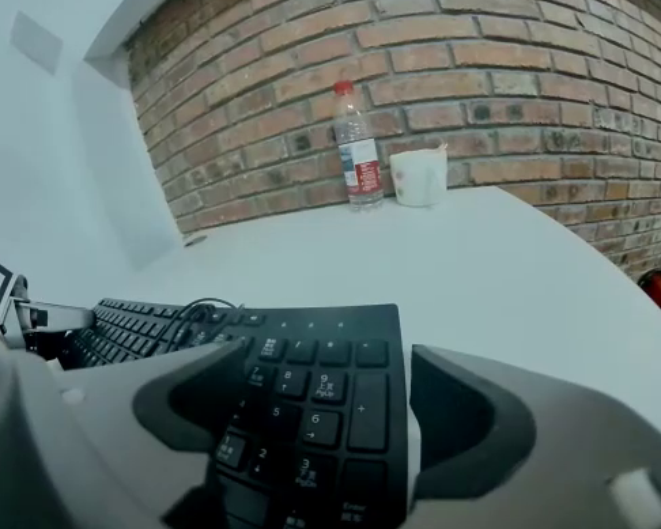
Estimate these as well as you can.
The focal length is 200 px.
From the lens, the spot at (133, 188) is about 17.5 in away.
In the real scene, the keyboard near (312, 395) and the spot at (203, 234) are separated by 22.6 in, point to point.
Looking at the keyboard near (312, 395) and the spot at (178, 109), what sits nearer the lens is the keyboard near (312, 395).
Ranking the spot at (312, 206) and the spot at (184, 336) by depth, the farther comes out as the spot at (312, 206).
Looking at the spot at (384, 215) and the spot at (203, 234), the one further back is the spot at (203, 234).
